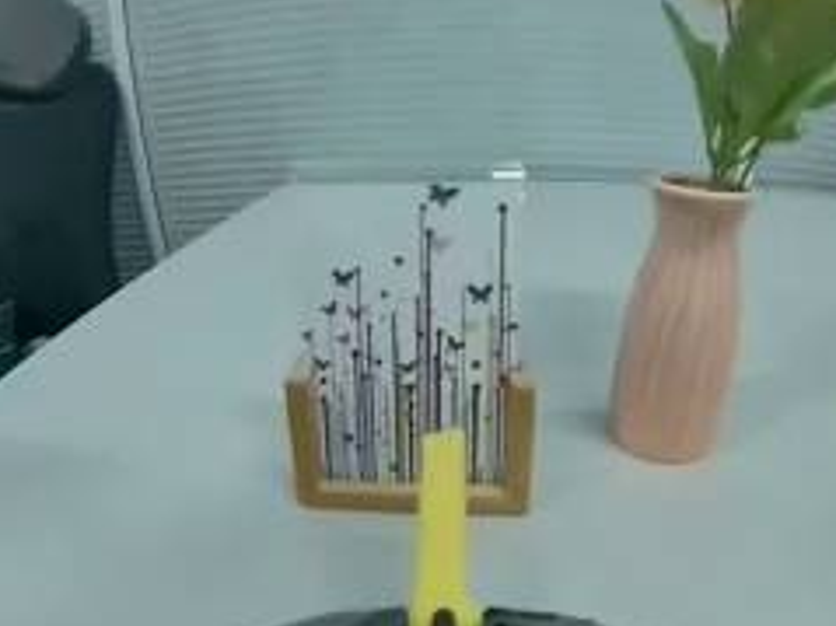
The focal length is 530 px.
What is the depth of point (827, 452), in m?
0.245
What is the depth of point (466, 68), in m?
0.809
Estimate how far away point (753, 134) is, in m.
0.195
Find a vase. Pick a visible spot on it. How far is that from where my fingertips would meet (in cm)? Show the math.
Where the fingertips would meet: at (405, 597), depth ≈ 10.7 cm
Vase: at (666, 400), depth ≈ 23.2 cm
Forward = object depth - fingertip depth = 23.2 - 10.7 = 12.5 cm
Right of the fingertips ≈ 11.3 cm
Down from the fingertips ≈ -2.9 cm
Total distance = sqrt(forward^2 + right^2 + down^2) = sqrt(12.5^2 + 11.3^2 + (-2.9)^2) = 17.1 cm
